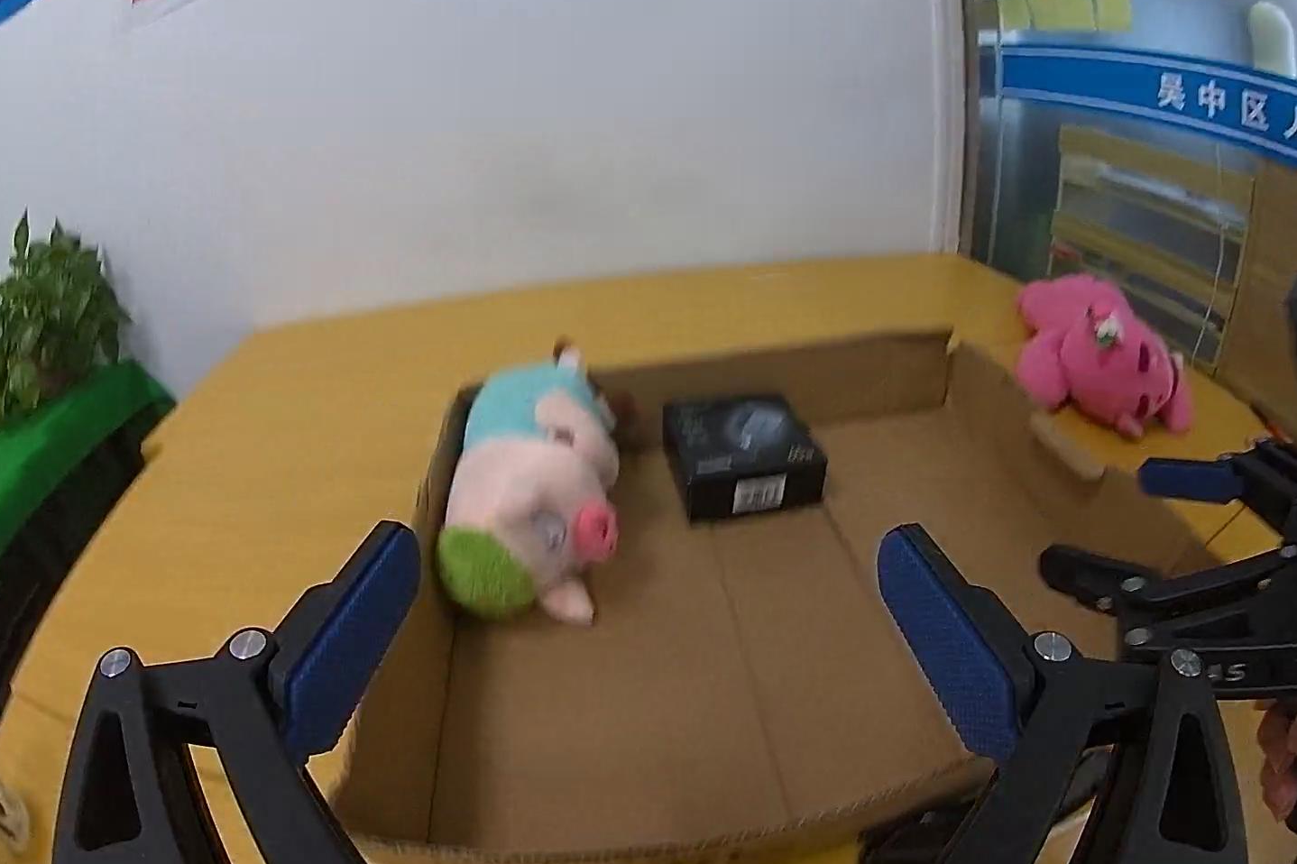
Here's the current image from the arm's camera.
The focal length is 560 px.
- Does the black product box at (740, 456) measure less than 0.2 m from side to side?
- yes
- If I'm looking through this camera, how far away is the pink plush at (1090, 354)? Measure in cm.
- It's roughly 41.5 cm from the lens.
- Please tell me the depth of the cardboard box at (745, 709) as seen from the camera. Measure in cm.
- Looks like 24.2 cm.
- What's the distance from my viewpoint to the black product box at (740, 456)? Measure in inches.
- Estimated at 14.7 in.
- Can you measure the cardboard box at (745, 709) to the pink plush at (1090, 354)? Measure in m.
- It comes to 0.460 m.
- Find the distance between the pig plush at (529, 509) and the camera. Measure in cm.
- I'd estimate 28.6 cm.
